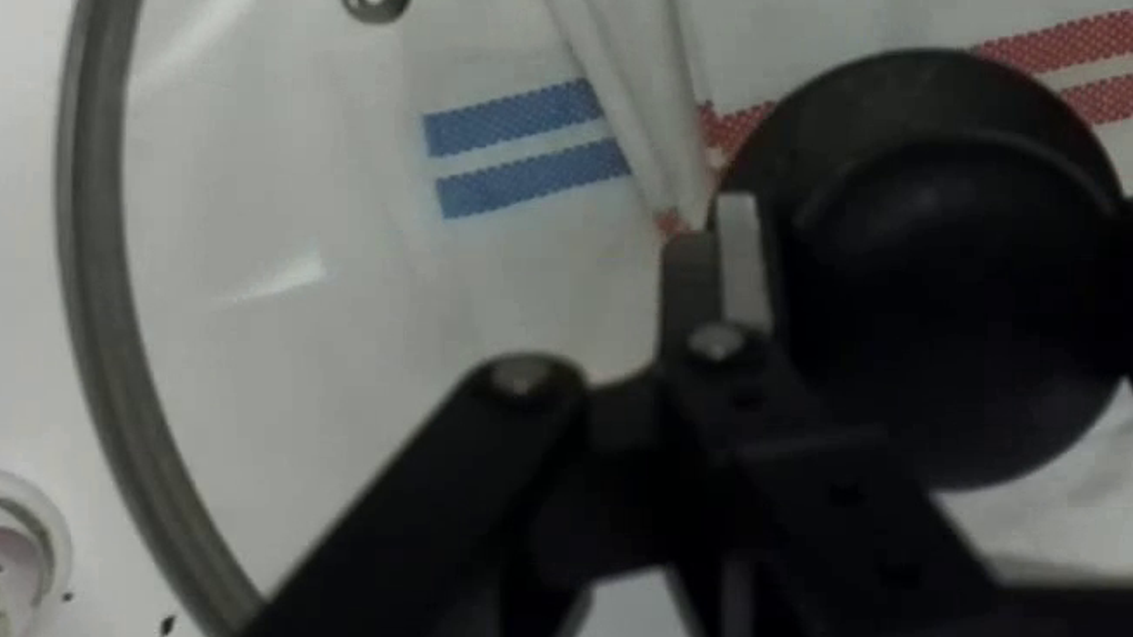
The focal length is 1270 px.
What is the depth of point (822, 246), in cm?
15.5
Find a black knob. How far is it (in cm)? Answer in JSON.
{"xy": [929, 270], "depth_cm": 15.4}
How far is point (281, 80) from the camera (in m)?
0.306
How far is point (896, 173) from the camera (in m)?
0.157
